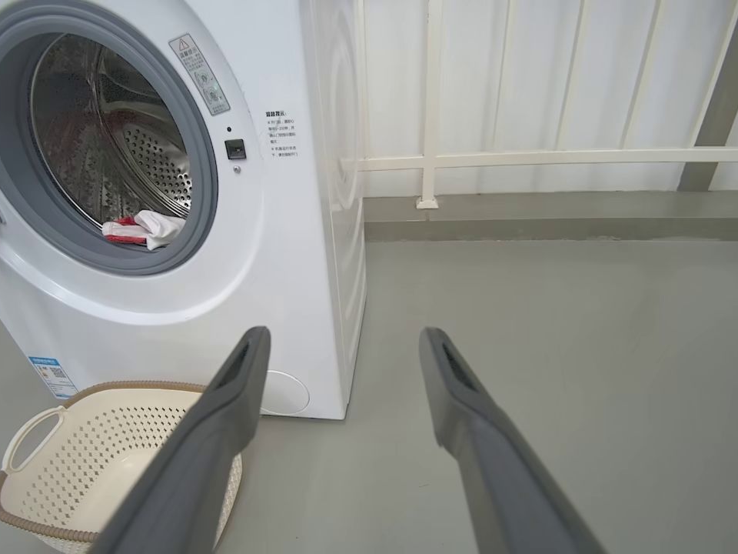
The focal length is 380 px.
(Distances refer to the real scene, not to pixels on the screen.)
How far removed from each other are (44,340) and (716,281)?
1541mm

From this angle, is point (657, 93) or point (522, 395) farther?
point (657, 93)

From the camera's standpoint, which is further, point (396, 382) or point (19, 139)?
point (396, 382)

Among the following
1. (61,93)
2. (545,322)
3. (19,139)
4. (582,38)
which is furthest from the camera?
(582,38)

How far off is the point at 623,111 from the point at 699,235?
44.8 centimetres

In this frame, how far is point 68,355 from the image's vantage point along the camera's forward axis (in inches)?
24.44

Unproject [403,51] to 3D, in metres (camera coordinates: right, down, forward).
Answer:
(0.108, -0.728, 1.295)

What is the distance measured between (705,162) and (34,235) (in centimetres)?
191.5

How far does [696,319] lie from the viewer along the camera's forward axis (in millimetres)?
901

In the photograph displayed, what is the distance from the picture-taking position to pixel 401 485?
565 mm

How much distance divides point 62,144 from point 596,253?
1.341 metres

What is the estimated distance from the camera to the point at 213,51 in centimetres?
39.6

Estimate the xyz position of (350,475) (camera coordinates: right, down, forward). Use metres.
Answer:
(-0.031, 0.315, 0.578)

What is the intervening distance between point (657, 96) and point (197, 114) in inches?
56.72

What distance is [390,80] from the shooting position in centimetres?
133.6

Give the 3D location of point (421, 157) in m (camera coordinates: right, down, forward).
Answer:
(0.178, -0.417, 1.387)

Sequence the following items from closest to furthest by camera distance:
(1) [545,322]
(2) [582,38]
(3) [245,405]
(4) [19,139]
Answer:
(3) [245,405] < (4) [19,139] < (1) [545,322] < (2) [582,38]

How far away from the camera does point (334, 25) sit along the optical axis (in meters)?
0.517

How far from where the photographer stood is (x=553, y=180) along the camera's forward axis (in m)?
1.484

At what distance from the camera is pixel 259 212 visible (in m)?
0.479

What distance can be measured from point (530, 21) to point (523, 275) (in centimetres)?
76.5

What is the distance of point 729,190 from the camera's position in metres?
1.414

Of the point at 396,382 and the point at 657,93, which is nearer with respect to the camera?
the point at 396,382
